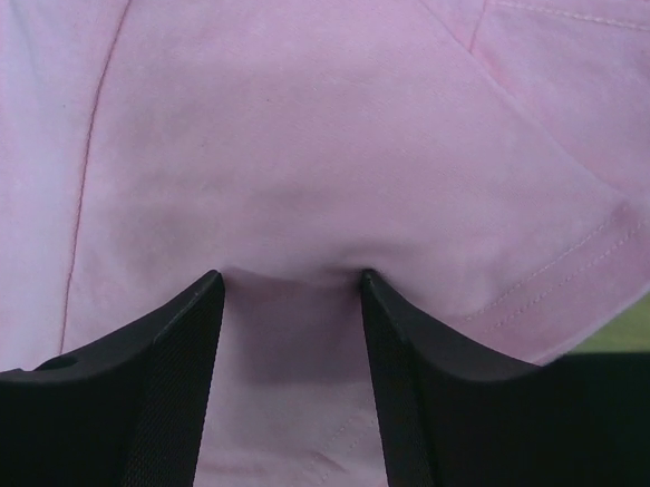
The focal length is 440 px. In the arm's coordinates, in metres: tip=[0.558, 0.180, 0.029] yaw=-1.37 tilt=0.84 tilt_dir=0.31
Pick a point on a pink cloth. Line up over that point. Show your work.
Pink cloth: pixel (304, 118)
Spot straight below the gripper: (291, 277)
Gap right in the image ≈ 0.005 m
Gap up in the image ≈ 0.055 m
Image right, in the arm's axes = (cos(yaw), sin(yaw)) = (cos(-1.37), sin(-1.37)) = (0.199, -0.980)
Image up, in the arm's axes = (-sin(yaw), cos(yaw)) = (0.980, 0.199)
Move = gap right × image right + gap up × image up = 0.005 × (0.199, -0.980) + 0.055 × (0.980, 0.199) = (0.055, 0.006) m
Goal = tip + move = (0.558, 0.180) + (0.055, 0.006) = (0.613, 0.186) m
Length of the move = √(0.055² + 0.006²) = 0.055 m
Already lined up (within 0.02 m)? 0.055 ≥ 0.02, so no
